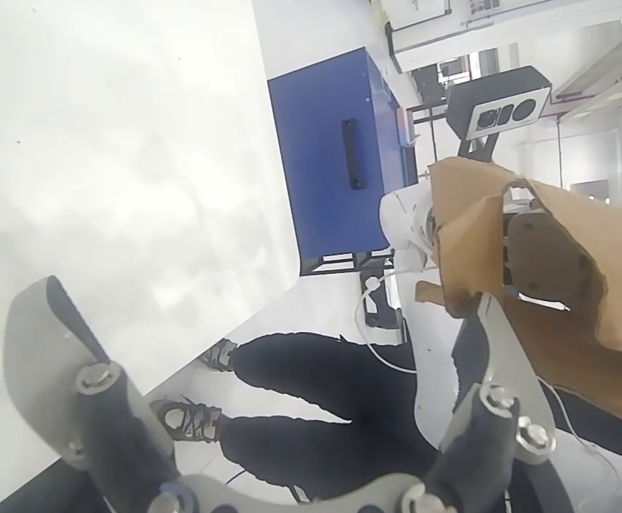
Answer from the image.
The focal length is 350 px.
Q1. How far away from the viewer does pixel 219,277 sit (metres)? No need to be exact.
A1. roughly 0.45 m

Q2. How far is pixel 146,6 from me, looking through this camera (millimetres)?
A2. roughly 379 mm

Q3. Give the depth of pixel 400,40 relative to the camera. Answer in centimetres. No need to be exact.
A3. roughly 551 cm

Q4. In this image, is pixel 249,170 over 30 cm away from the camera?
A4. yes

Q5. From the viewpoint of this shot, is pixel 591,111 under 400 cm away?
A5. no

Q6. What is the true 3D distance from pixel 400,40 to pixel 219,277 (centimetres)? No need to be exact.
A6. roughly 623 cm

